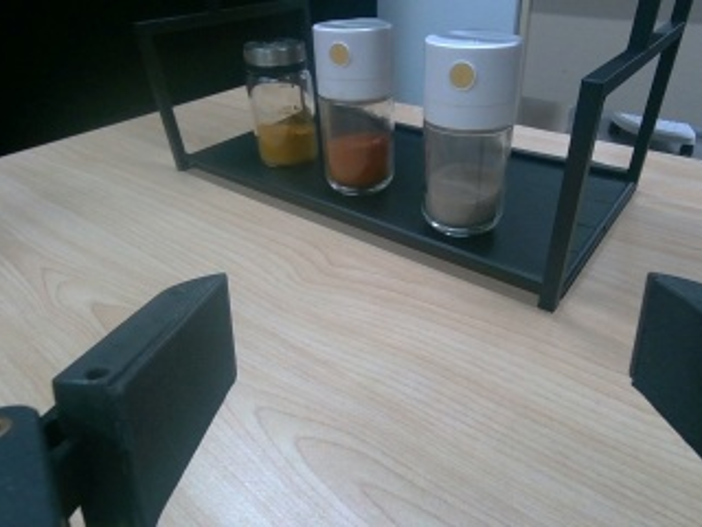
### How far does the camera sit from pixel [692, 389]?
Maybe 78 millimeters.

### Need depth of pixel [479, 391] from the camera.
255 millimeters, roughly.

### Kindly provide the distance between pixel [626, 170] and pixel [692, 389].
The distance is about 428 millimeters.

